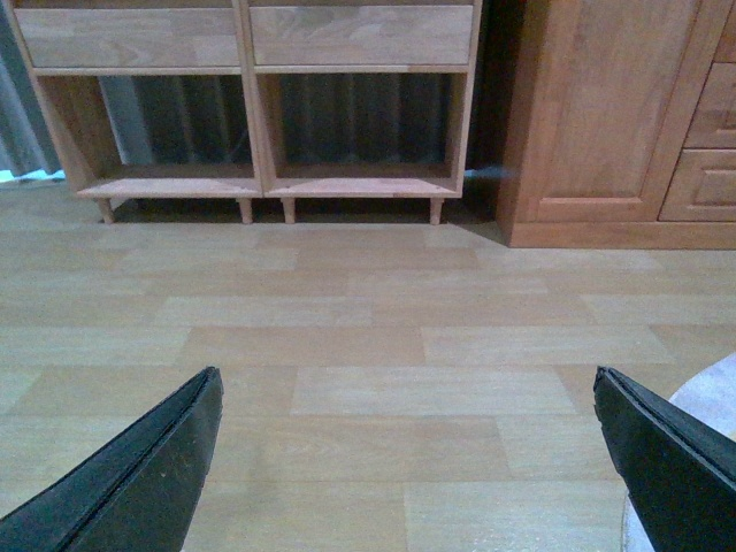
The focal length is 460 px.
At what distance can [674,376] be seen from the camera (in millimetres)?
870

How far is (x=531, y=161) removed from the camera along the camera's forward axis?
117.5 centimetres

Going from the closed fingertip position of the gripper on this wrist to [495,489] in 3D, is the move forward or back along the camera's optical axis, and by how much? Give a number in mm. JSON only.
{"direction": "forward", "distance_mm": 562}

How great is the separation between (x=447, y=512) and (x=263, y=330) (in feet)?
1.726

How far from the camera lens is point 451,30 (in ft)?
3.645

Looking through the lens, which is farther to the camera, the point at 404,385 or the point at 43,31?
the point at 43,31

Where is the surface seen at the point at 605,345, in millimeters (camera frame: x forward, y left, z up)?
(949, -495, -133)

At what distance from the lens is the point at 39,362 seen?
0.878m

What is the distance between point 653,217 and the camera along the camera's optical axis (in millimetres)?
1257

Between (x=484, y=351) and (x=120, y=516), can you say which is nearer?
(x=120, y=516)

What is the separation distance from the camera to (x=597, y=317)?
1.034 meters

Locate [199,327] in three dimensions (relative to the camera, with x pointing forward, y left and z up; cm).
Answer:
(97.8, 36.0, -9.7)

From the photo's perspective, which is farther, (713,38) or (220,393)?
(713,38)

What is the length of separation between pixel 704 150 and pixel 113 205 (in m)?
1.758

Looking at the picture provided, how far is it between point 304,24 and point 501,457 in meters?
1.042

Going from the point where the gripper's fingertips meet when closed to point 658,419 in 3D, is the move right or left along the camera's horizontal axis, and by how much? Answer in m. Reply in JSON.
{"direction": "right", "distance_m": 0.044}

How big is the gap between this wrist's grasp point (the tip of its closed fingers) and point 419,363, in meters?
0.813

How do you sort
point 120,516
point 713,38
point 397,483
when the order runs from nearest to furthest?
point 120,516
point 397,483
point 713,38

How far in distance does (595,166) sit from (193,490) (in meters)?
1.307

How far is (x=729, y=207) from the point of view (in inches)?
48.82

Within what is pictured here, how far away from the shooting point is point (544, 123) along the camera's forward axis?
1127 mm

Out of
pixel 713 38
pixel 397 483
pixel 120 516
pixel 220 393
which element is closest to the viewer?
pixel 120 516

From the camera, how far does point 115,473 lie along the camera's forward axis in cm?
6.9

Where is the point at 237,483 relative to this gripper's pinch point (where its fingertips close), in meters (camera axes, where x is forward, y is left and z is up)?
(0.566, 0.199, -0.273)

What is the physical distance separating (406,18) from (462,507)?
105.6 cm

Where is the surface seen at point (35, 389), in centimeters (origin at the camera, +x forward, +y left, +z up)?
(81.9, 60.2, -19.5)

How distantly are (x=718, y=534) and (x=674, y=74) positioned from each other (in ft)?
4.345
